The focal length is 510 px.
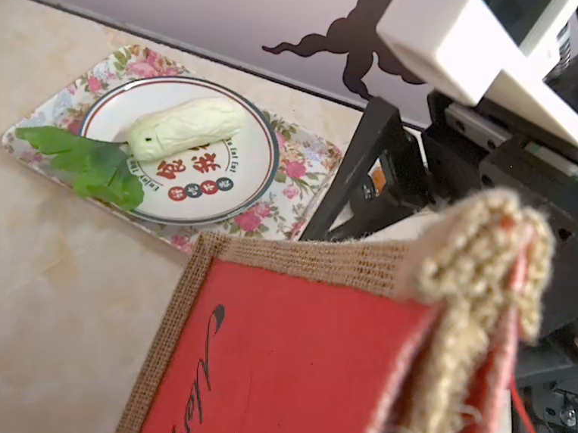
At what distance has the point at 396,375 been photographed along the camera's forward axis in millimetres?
73

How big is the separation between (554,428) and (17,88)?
25.39 inches

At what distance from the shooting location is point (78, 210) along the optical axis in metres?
0.51

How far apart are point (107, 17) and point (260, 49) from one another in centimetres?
22.4

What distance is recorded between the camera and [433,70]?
152 mm

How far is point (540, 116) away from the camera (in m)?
0.18

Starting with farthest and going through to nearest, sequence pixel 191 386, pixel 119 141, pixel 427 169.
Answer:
pixel 119 141
pixel 427 169
pixel 191 386

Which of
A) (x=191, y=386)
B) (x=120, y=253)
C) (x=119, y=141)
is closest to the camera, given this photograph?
(x=191, y=386)

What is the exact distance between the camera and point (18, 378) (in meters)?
0.40

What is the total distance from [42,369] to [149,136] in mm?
221

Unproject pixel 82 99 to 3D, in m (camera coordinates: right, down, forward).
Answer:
(-0.220, -0.116, 0.586)

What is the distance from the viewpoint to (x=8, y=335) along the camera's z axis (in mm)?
423

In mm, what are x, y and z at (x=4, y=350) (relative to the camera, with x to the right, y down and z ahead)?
(-222, 101, 415)

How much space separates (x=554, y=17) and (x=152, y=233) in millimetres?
404

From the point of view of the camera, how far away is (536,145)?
20.5 cm

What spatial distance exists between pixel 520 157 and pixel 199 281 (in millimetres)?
143

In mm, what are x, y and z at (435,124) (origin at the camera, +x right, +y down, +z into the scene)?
(73, -42, 249)

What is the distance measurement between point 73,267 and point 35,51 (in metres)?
0.29

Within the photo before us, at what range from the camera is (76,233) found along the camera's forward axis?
492 mm

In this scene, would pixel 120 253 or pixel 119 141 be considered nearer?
pixel 120 253

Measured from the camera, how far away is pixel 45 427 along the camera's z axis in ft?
1.26

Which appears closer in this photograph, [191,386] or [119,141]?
[191,386]
